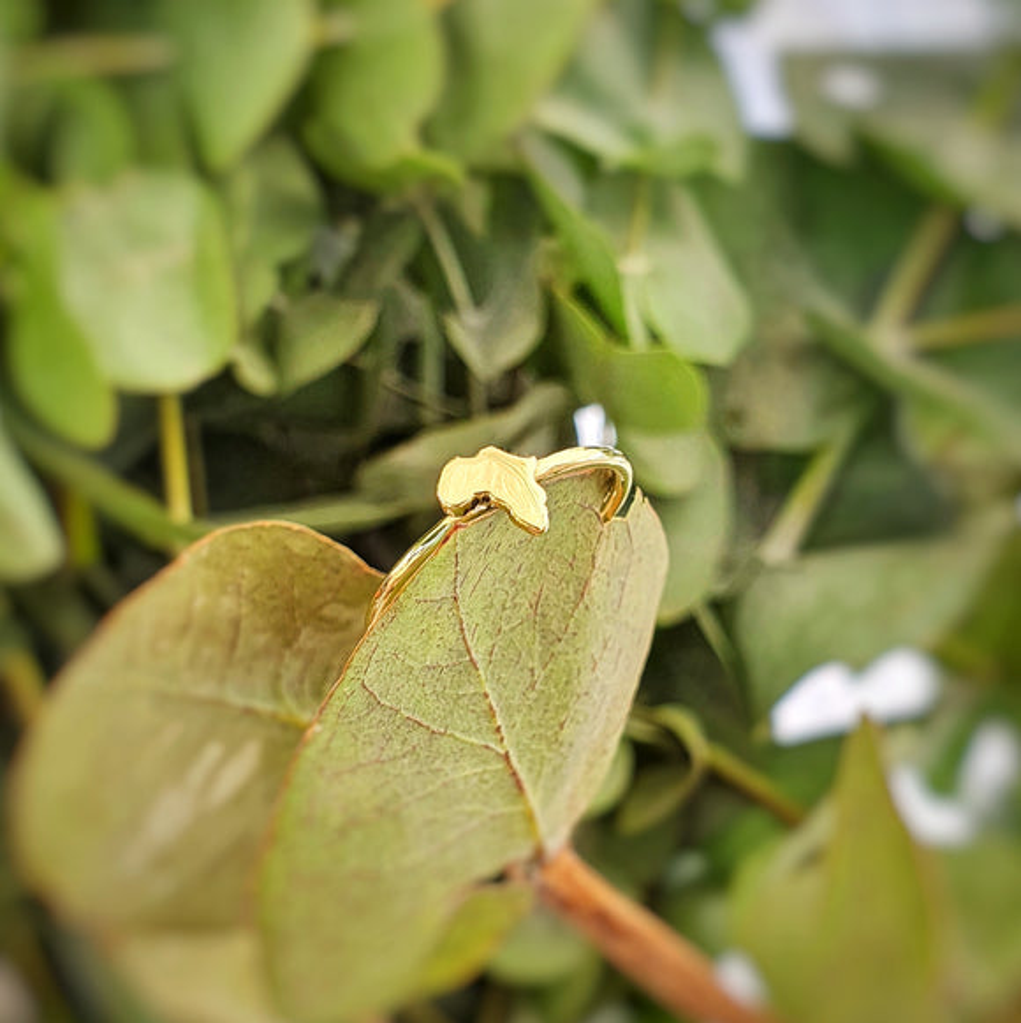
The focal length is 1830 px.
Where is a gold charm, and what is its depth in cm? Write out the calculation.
Location: (504, 493)
Endpoints: (370, 606), (617, 451)
Size in the image = √((617 - 370)² + (606 - 451)²) = 292 px
True size ≈ 1.8 cm
Depth = focal length × true size / size in the image = 1830 × 1.8 / 292 = 11.3 cm
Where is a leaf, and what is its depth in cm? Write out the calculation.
Location: (183, 729)
Endpoints: (67, 912), (310, 532)
Size in the image = √((310 - 67)² + (912 - 532)²) = 451 px
True size ≈ 3.5 cm
Depth = focal length × true size / size in the image = 1830 × 3.5 / 451 = 14.2 cm
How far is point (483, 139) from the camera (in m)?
0.155
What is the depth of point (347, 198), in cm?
15.1
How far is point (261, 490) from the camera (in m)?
0.140
